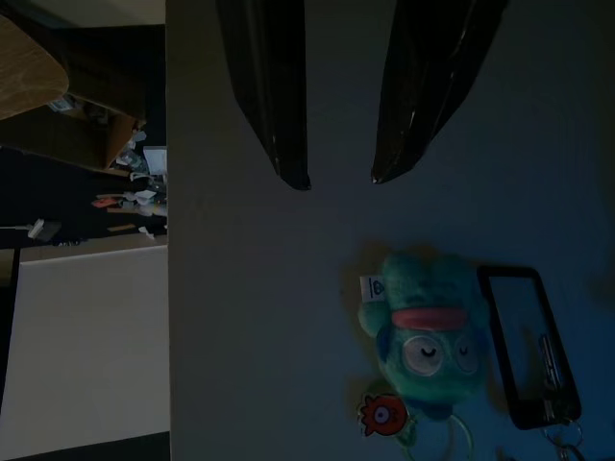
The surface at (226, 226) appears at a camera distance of 0.288 m.
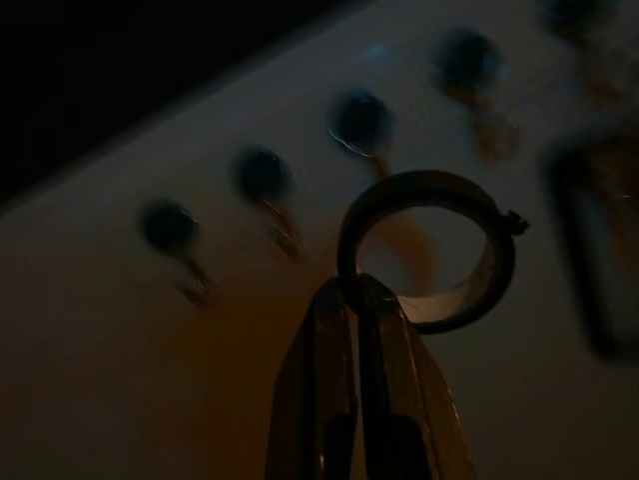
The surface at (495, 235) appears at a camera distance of 0.091 m.
